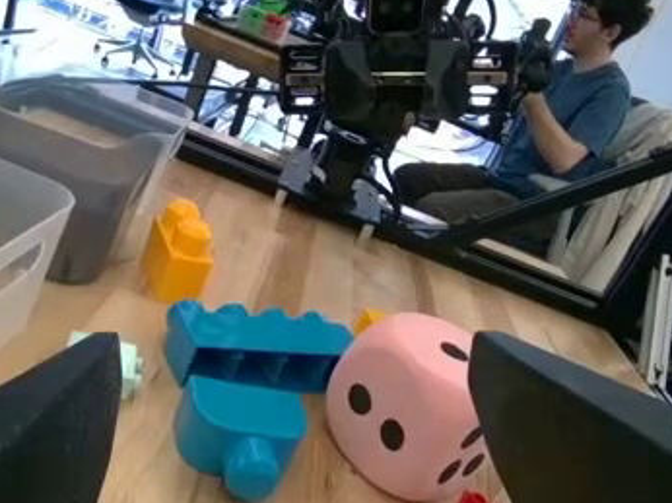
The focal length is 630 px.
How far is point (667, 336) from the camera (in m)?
0.665
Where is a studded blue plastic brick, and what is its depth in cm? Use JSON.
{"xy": [237, 420], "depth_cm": 31.6}
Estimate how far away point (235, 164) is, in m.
0.766
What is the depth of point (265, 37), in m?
2.129
